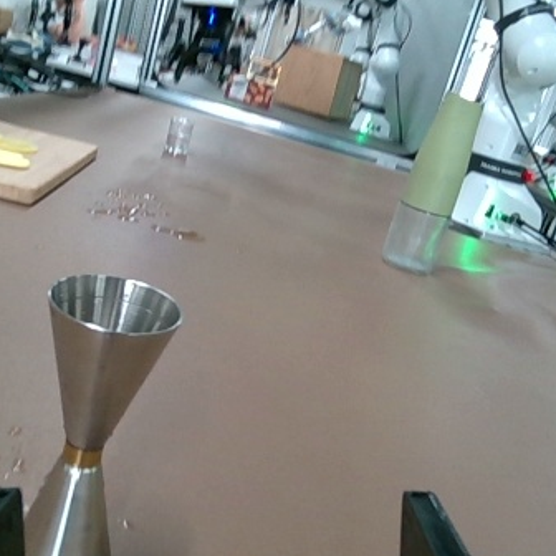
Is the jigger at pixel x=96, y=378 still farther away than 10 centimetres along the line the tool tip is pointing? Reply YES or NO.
NO
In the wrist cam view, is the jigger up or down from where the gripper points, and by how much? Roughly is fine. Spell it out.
Up two centimetres
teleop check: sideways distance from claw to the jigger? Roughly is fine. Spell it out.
Left four centimetres
